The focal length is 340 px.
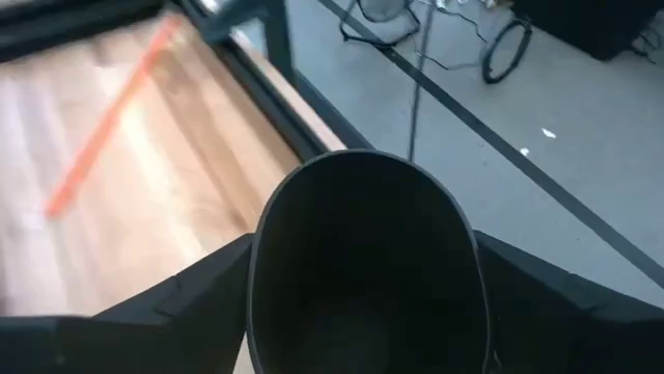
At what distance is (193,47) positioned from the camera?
0.355m

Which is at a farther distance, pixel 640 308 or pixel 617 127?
pixel 617 127

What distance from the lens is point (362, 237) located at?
0.447 ft

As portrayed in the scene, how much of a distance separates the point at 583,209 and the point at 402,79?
0.866 m

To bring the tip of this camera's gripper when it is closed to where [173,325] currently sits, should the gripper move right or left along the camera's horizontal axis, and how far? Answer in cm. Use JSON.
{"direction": "left", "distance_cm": 3.7}

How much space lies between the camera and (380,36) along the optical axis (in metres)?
1.634

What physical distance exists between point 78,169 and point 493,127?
1438 millimetres

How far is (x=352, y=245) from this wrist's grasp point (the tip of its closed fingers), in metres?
0.031

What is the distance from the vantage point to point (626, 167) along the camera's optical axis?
1283 mm

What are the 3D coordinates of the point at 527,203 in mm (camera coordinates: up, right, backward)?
(-48, 702, -1191)

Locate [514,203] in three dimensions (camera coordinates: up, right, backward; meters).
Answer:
(-0.048, 0.653, -1.190)

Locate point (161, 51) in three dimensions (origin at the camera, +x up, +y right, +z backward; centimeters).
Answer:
(14.4, -17.6, -35.0)

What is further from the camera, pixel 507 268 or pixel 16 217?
pixel 16 217

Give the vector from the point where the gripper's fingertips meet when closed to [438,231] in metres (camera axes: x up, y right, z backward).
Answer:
(0.005, 0.025, -0.002)

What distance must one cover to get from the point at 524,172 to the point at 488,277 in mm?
1362

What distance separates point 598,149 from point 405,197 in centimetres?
161.0

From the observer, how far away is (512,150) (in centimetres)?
132.2

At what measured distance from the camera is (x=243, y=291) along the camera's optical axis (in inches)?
3.48

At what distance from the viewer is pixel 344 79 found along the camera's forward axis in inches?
59.02

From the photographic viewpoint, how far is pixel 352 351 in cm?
14.5

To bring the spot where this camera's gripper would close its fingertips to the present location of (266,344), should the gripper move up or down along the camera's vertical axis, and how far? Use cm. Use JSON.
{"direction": "down", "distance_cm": 2.4}

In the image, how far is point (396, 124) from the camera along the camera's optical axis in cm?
136.4

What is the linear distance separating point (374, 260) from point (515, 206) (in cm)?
122.2

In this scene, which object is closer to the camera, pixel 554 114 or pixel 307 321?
pixel 307 321

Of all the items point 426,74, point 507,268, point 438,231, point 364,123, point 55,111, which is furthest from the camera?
point 426,74

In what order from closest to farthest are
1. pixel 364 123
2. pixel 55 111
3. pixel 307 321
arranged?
pixel 307 321, pixel 55 111, pixel 364 123
